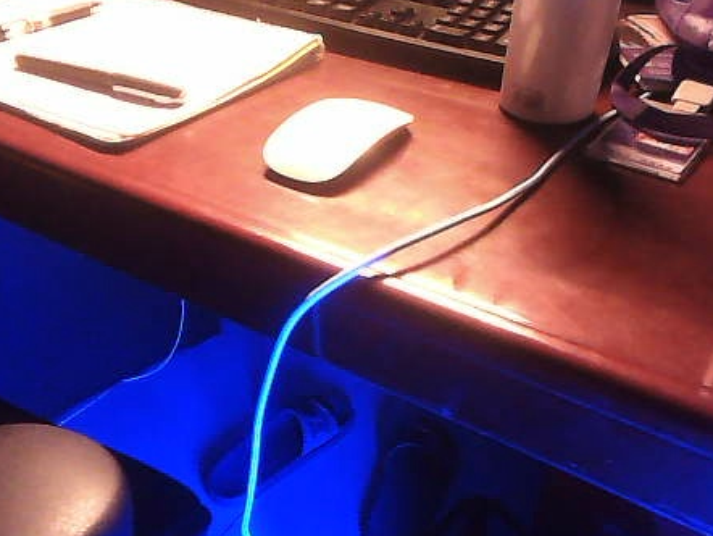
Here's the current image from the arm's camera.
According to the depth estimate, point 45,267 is 1.147 m from the camera.
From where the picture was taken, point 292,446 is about 1.203 m away.
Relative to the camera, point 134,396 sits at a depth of 1.331 m.
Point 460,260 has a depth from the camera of 0.359 m.
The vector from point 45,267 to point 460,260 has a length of 0.951 m.
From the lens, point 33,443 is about 0.324 m away.
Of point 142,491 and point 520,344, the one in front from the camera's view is point 520,344.
